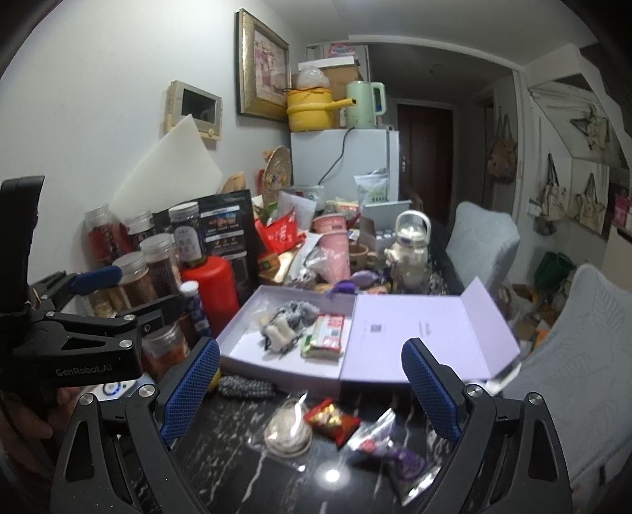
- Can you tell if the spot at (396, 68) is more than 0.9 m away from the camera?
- yes
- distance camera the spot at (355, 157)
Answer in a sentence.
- From the lens, the spot at (355, 157) is about 1.011 m away.
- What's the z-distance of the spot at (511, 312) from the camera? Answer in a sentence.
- From the lens, the spot at (511, 312) is about 1.261 m away.
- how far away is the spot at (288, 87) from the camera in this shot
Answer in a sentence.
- The z-distance from the camera to the spot at (288, 87) is 1.000 m.
